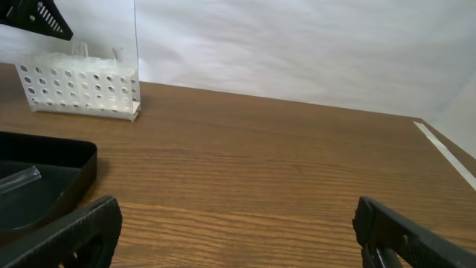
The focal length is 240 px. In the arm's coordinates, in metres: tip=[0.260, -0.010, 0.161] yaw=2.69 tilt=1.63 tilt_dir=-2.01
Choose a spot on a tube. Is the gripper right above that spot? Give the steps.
Tube: at (18, 181)
Spot straight below the gripper: below the picture
Gap right in the picture ≈ -0.255 m
Gap up in the picture ≈ 0.133 m
Picture right, in the arm's axes = (cos(yaw), sin(yaw)) = (cos(2.69), sin(2.69)) = (-0.900, 0.436)
Picture up, in the arm's axes = (-sin(yaw), cos(yaw)) = (-0.436, -0.900)
Move = gap right × picture right + gap up × picture up = -0.255 × (-0.900, 0.436) + 0.133 × (-0.436, -0.900) = (0.172, -0.231) m
Target = tip + move = (0.260, -0.010) + (0.172, -0.231) = (0.432, -0.241) m
Distance to move = √(0.172² + (-0.231)²) = 0.288 m
Lined up (within 0.02 m)? 0.288 ≥ 0.02, so no
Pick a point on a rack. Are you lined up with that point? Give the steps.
Rack: at (80, 88)
Spot straight below the gripper: below the picture
Gap right in the picture ≈ -0.280 m
Gap up in the picture ≈ 0.309 m
Picture right, in the arm's axes = (cos(yaw), sin(yaw)) = (cos(2.69), sin(2.69)) = (-0.900, 0.436)
Picture up, in the arm's axes = (-sin(yaw), cos(yaw)) = (-0.436, -0.900)
Move = gap right × picture right + gap up × picture up = -0.280 × (-0.900, 0.436) + 0.309 × (-0.436, -0.900) = (0.117, -0.400) m
Target = tip + move = (0.260, -0.010) + (0.117, -0.400) = (0.377, -0.410) m
Distance to move = √(0.117² + (-0.400)²) = 0.417 m
Lined up (within 0.02 m)? 0.417 ≥ 0.02, so no
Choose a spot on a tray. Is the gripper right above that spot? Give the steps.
Tray: at (51, 175)
Spot straight below the gripper: below the picture
Gap right in the picture ≈ -0.232 m
Gap up in the picture ≈ 0.155 m
Picture right, in the arm's axes = (cos(yaw), sin(yaw)) = (cos(2.69), sin(2.69)) = (-0.900, 0.436)
Picture up, in the arm's axes = (-sin(yaw), cos(yaw)) = (-0.436, -0.900)
Move = gap right × picture right + gap up × picture up = -0.232 × (-0.900, 0.436) + 0.155 × (-0.436, -0.900) = (0.141, -0.241) m
Target = tip + move = (0.260, -0.010) + (0.141, -0.241) = (0.401, -0.251) m
Distance to move = √(0.141² + (-0.241)²) = 0.279 m
Lined up (within 0.02 m)? 0.279 ≥ 0.02, so no
